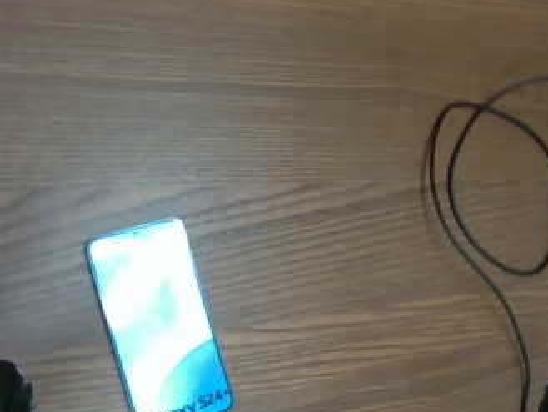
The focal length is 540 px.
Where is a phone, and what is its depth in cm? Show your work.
Position in the image: (150, 294)
Edges: (113, 344), (207, 317)
Span in the image = sqrt((207 - 113)^2 + (344 - 317)^2) = 98 px
Actual span: about 7.3 cm
Depth = focal length * actual span / span in the image = 540 * 7.3 / 98 = 40.2 cm
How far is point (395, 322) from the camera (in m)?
0.517
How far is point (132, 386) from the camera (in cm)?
39.9
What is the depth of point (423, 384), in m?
0.519
